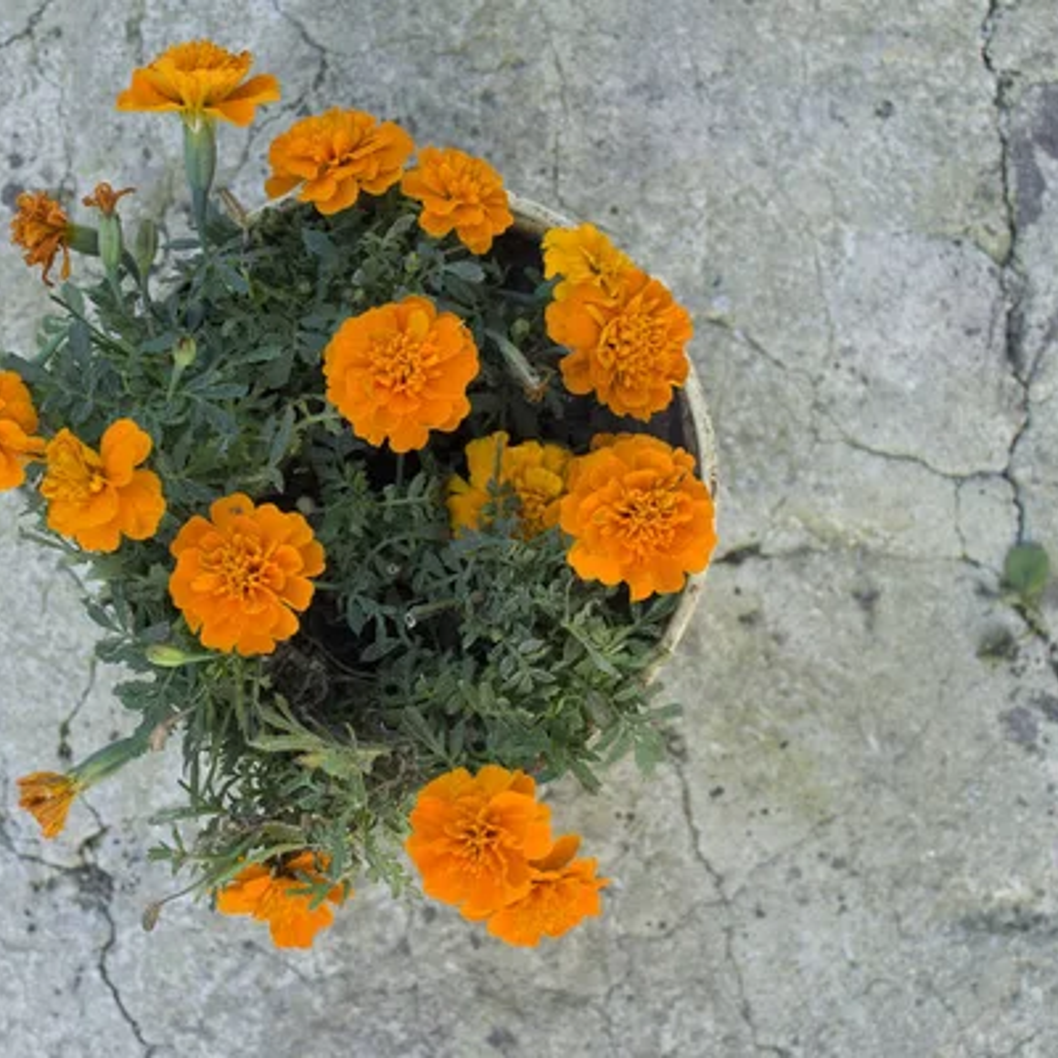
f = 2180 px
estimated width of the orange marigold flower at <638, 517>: 4.6 cm
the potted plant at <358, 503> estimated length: 29.9 cm
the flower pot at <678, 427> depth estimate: 74.0 cm
